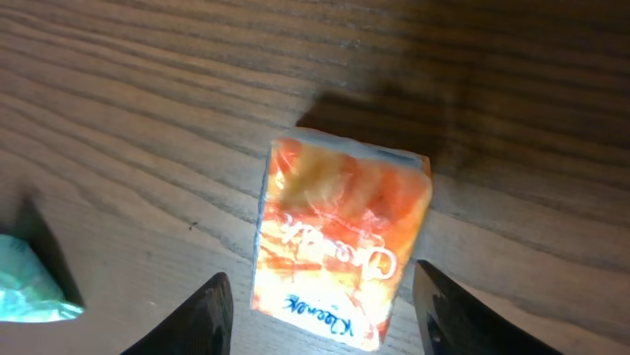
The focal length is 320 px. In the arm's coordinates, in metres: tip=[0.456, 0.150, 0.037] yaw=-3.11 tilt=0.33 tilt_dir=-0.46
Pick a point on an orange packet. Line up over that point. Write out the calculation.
Orange packet: at (346, 193)
Spot straight below the gripper: (322, 272)
Offset right in the picture ~ 0.007 m
Offset up in the picture ~ 0.028 m
Picture right, in the arm's axes = (cos(yaw), sin(yaw)) = (cos(-3.11), sin(-3.11)) = (-1.000, -0.032)
Picture up, in the arm's axes = (-sin(yaw), cos(yaw)) = (0.032, -1.000)
Move = offset right * picture right + offset up * picture up = 0.007 * (-1.000, -0.032) + 0.028 * (0.032, -1.000) = (-0.006, -0.028) m
New position = tip + move = (0.456, 0.150) + (-0.006, -0.028) = (0.450, 0.122) m
Length of the move = sqrt((-0.006)**2 + (-0.028)**2) = 0.029 m
Lined up before moving (within 0.02 m)? 0.029 >= 0.02, so no
